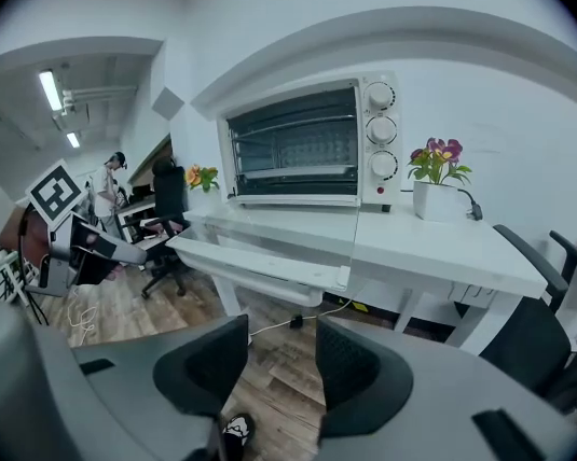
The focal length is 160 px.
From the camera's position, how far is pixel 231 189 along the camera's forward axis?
1.424 ft

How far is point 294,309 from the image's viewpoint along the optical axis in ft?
3.215

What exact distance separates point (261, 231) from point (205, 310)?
103.5cm

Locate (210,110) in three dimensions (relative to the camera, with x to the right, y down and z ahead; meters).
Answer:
(-0.596, -0.949, 1.049)

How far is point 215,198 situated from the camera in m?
0.467

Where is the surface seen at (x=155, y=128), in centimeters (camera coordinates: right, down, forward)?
(-166.2, -132.3, 153.8)

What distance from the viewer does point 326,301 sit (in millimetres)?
1014

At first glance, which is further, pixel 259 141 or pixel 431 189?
pixel 259 141

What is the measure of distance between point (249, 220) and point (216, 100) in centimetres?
126.2

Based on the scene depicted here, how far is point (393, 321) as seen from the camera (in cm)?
78.7

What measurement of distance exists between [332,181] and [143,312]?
5.108 feet

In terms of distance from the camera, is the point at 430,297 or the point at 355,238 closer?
the point at 355,238

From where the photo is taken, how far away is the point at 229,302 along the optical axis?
61.8cm

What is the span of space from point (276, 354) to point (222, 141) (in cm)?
93.8

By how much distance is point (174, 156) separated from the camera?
4.043 feet

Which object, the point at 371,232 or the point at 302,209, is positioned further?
the point at 302,209

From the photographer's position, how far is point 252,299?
1093mm
